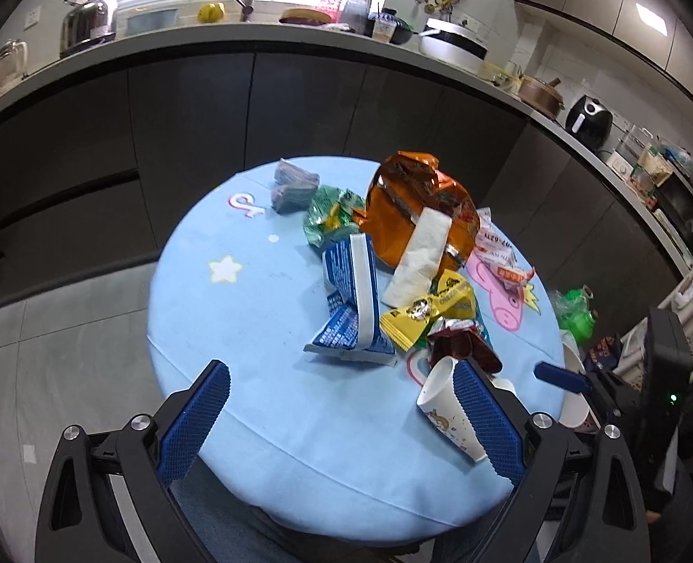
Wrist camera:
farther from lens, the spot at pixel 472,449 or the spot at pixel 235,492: the spot at pixel 472,449
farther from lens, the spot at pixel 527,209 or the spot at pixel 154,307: the spot at pixel 527,209
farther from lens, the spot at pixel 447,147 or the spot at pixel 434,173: the spot at pixel 447,147
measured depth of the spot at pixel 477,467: 204 millimeters
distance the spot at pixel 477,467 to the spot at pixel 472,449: 35 millimeters
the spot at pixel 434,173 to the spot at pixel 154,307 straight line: 329 millimeters
